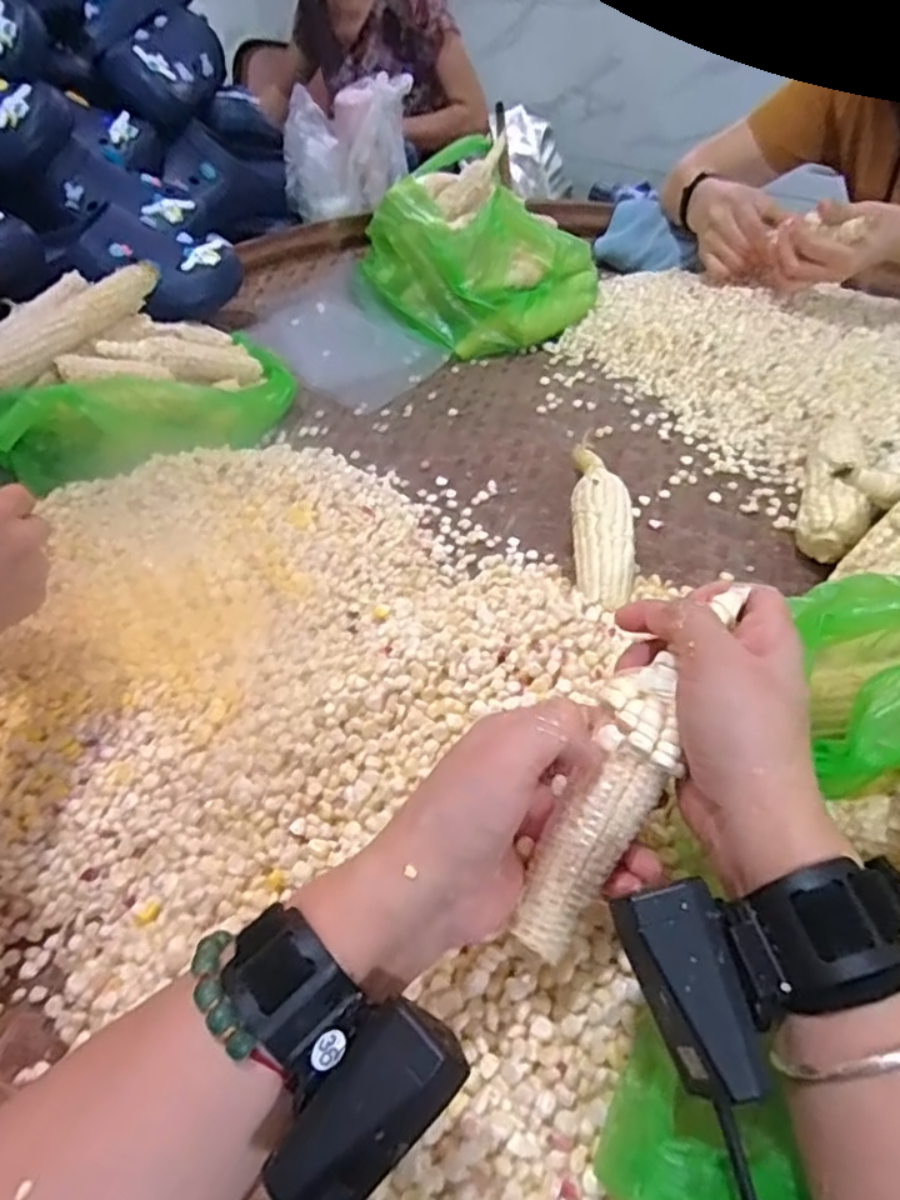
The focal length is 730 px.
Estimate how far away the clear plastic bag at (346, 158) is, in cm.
110.7
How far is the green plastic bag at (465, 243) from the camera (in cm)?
93.3
